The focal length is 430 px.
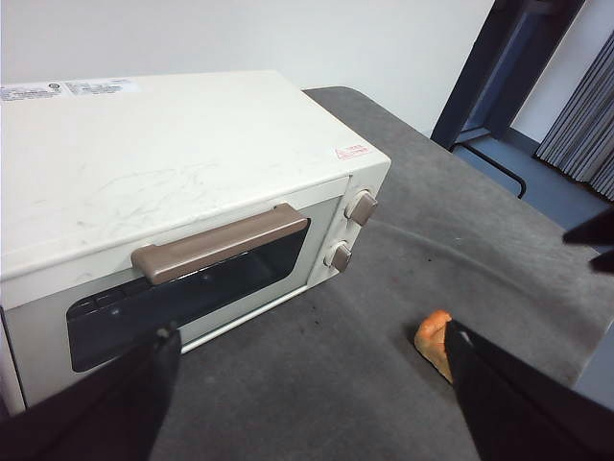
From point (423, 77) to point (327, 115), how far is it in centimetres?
106.4

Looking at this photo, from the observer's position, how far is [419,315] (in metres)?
0.592

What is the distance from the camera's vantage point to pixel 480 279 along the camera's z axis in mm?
693

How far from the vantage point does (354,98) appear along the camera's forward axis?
1.125 meters

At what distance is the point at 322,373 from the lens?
47.9 cm

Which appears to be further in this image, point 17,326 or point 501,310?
point 501,310

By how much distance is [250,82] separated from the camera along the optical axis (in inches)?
19.72

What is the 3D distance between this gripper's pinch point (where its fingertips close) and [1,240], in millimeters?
213

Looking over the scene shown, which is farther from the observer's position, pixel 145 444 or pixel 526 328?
pixel 526 328

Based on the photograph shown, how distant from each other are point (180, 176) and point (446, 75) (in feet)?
4.629

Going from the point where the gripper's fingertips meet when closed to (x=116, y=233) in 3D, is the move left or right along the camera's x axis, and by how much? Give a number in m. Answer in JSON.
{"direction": "left", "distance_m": 0.123}

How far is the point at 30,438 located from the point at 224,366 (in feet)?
1.315

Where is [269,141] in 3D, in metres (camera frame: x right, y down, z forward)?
(-0.042, -0.084, 0.408)

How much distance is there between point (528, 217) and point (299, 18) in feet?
2.054

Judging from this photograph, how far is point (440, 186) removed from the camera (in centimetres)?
88.9

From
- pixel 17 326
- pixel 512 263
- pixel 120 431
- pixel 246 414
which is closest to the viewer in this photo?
pixel 120 431

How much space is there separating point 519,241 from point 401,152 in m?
0.308

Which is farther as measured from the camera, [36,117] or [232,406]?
[232,406]

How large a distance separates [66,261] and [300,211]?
0.198 m

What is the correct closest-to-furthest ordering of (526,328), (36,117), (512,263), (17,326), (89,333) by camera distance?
(17,326)
(89,333)
(36,117)
(526,328)
(512,263)

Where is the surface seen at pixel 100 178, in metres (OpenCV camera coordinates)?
(-0.149, -0.037, 0.304)

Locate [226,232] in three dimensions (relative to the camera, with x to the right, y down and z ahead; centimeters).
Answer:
(-6.4, 0.1, 31.7)

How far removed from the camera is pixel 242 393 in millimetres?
436

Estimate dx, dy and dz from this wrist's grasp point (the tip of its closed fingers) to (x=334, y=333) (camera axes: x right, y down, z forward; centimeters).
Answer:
(2.3, 9.4, 40.2)

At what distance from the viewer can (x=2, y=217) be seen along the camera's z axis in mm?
255

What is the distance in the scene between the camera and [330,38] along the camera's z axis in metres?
1.016

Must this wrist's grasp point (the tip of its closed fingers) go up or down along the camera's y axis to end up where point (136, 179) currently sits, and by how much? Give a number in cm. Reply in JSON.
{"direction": "up", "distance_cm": 6.7}
